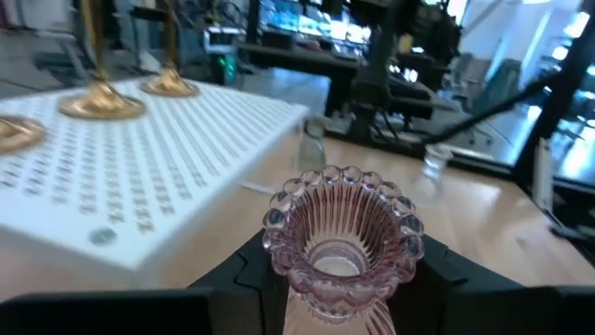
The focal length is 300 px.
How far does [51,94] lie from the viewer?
0.286 metres

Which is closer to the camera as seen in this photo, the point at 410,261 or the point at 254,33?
the point at 410,261

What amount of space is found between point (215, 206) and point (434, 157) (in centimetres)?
40.3

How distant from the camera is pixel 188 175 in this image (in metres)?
0.192

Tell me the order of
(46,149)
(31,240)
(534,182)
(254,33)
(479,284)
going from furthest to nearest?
1. (254,33)
2. (534,182)
3. (46,149)
4. (31,240)
5. (479,284)

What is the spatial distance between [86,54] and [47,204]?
138.51 inches

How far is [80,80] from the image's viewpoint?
2.838 metres

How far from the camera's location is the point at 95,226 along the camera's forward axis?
135mm

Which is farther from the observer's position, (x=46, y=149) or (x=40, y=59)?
(x=40, y=59)

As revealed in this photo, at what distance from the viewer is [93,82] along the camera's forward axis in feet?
0.849

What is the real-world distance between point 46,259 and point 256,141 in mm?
169

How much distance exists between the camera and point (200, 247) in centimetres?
33.0

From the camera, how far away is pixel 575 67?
0.554 meters

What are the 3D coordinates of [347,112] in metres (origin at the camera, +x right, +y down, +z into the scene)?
(0.137, -0.169, 0.874)

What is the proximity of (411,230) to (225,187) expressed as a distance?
140 mm

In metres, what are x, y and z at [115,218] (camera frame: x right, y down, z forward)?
(-0.088, 0.023, 0.143)

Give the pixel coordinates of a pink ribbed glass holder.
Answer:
[343,232]

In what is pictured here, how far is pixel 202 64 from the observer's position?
4.503 m
